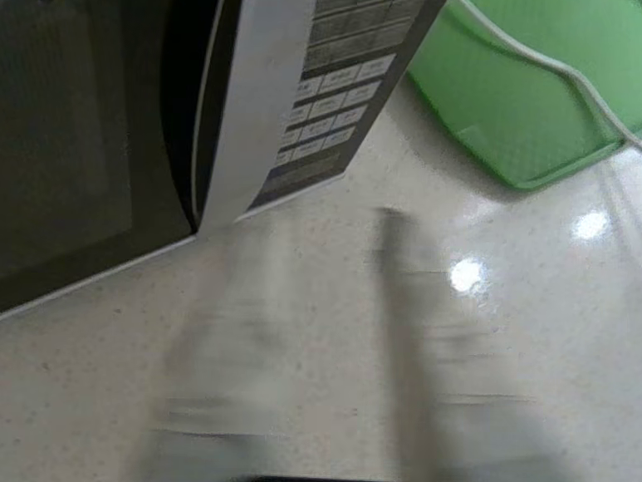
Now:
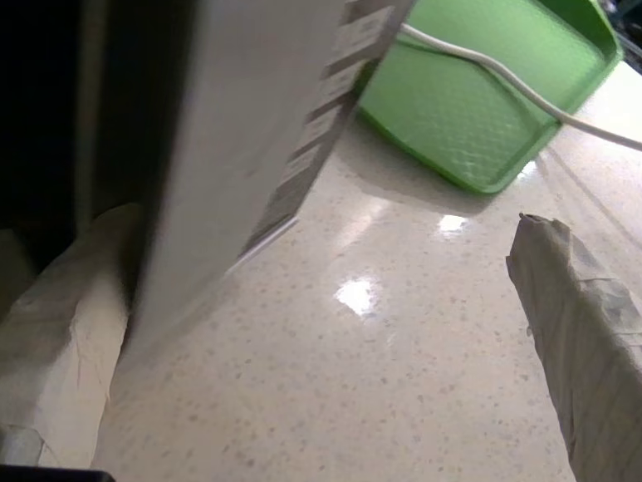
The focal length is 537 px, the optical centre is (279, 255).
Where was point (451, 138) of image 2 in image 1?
[510, 137]
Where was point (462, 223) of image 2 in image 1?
[492, 207]
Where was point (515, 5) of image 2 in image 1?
[634, 22]
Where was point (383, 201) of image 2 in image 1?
[429, 177]
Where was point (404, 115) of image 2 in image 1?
[474, 112]
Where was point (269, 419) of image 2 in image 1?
[294, 298]
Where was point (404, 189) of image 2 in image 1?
[451, 171]
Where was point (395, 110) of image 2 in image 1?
[468, 107]
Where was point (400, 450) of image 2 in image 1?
[377, 344]
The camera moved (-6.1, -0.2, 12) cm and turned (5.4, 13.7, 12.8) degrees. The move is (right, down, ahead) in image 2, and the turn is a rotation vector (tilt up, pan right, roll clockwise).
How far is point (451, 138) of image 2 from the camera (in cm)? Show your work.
Same point in image 1: (510, 137)
Lens distortion: small
With the camera's turn undone = (510, 137) rotated by (-5.4, -13.7, -12.8) degrees = (345, 164)
Disparity in x = 345 − 451 = -106 px
Pixels from centre = 345 − 279 = 66 px
Depth = (focal length × move right − pixels from centre × move ahead) / disparity = (537 × (-6.1) − 66 × 12) / (-106) = (-3275.7 − 792) / (-106) = -4067.7 / (-106) = 38.4 cm
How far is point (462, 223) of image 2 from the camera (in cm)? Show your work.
Same point in image 1: (492, 207)
Lens distortion: small
With the camera's turn undone = (492, 207) rotated by (-5.4, -13.7, -12.8) degrees = (345, 230)
Disparity in x = 345 − 462 = -117 px
Pixels from centre = 345 − 279 = 66 px
Depth = (focal length × move right − pixels from centre × move ahead) / disparity = (537 × (-6.1) − 66 × 12) / (-117) = (-3275.7 − 792) / (-117) = -4067.7 / (-117) = 34.8 cm
